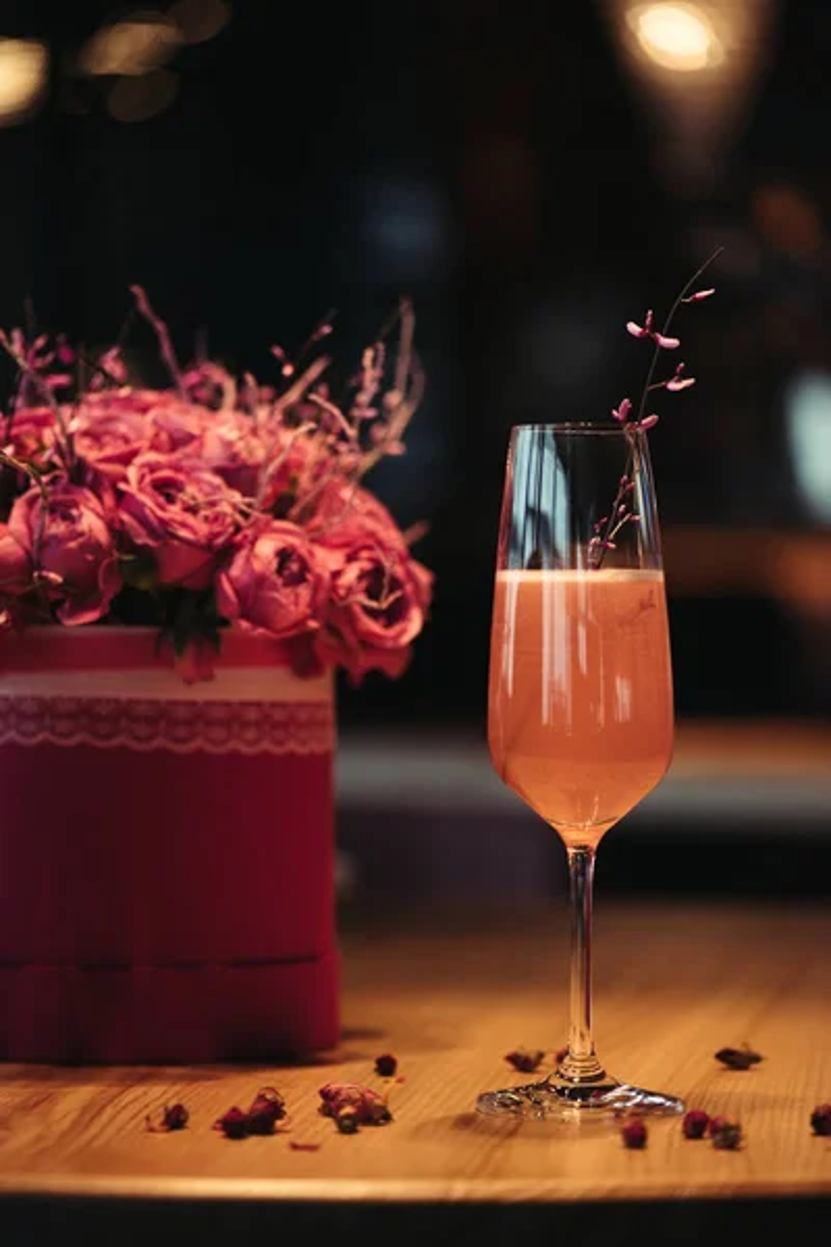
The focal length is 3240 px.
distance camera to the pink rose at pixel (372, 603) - 115.3 centimeters
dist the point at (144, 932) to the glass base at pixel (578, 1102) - 18.9 centimeters
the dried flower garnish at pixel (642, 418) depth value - 107.2 centimeters
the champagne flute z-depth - 106.2 centimeters
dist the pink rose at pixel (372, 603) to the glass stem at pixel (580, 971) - 17.1 centimeters
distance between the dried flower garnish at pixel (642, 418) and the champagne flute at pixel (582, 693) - 9.3 centimeters
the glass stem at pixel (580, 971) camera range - 105.2 centimeters
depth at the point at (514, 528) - 107.1 centimeters
